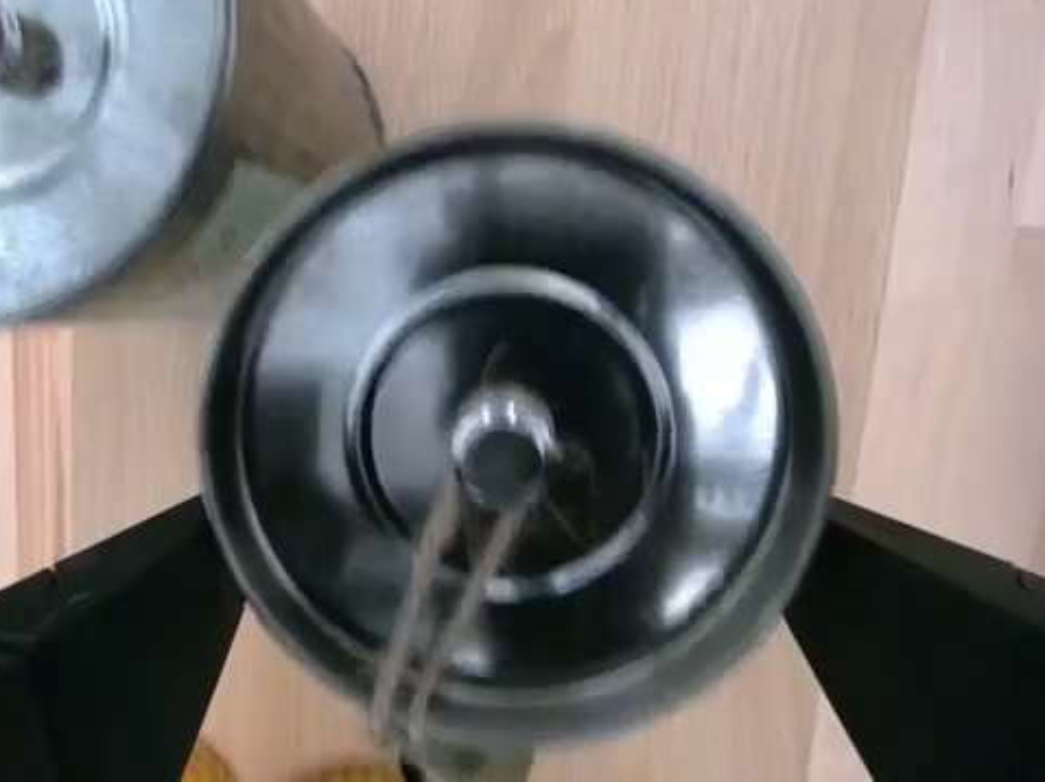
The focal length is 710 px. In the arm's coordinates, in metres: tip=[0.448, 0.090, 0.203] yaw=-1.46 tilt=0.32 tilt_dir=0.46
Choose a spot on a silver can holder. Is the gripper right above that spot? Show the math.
Silver can holder: pixel (497, 442)
Spot straight below the gripper: (515, 518)
Error right in the image ≈ -0.001 m
Error up in the image ≈ 0.015 m
Image right, in the arm's axes = (cos(yaw), sin(yaw)) = (cos(-1.46), sin(-1.46)) = (0.111, -0.994)
Image up, in the arm's axes = (-sin(yaw), cos(yaw)) = (0.994, 0.111)
Move = error right × image right + error up × image up = -0.001 × (0.111, -0.994) + 0.015 × (0.994, 0.111) = (0.015, 0.003) m
Goal = tip + move = (0.448, 0.090) + (0.015, 0.003) = (0.463, 0.093) m
Length of the move = √(0.015² + 0.003²) = 0.015 m
Lined up (within 0.02 m)? 0.015 < 0.02, so yes
